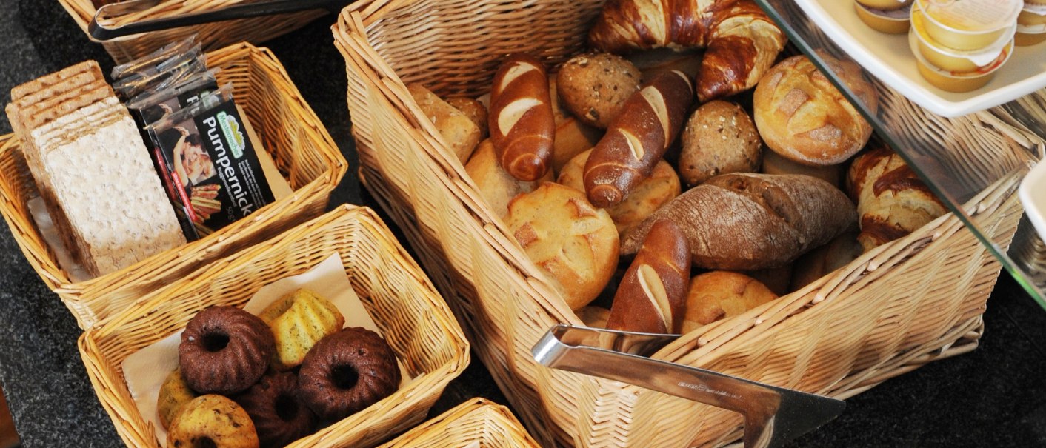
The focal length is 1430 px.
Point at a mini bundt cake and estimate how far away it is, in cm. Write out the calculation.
Position in the image: (347, 372)
Edge pixels: (301, 398), (391, 349)
Span in pixels = sqrt((391 - 301)**2 + (398 - 349)**2) = 102 px
Actual span ~ 6.5 cm
Depth = focal length * actual span / span in pixels = 1430 * 6.5 / 102 = 91.1 cm
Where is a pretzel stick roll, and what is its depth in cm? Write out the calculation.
Position in the image: (637, 138)
Edge pixels: (591, 202), (684, 73)
Span in pixels = sqrt((684 - 591)**2 + (202 - 73)**2) = 159 px
Actual span ~ 10.5 cm
Depth = focal length * actual span / span in pixels = 1430 * 10.5 / 159 = 94.4 cm
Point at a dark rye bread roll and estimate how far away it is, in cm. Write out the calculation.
Position in the image: (752, 219)
Edge pixels: (622, 238), (855, 210)
Span in pixels = sqrt((855 - 622)**2 + (238 - 210)**2) = 235 px
Actual span ~ 15.1 cm
Depth = focal length * actual span / span in pixels = 1430 * 15.1 / 235 = 91.9 cm
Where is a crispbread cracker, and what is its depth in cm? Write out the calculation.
Position in the image: (55, 78)
Edge pixels: (10, 93), (98, 65)
Span in pixels = sqrt((98 - 10)**2 + (93 - 65)**2) = 92 px
Actual span ~ 6.2 cm
Depth = focal length * actual span / span in pixels = 1430 * 6.2 / 92 = 96.4 cm
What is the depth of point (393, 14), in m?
0.968
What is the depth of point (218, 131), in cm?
97.1
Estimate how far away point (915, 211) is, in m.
0.907
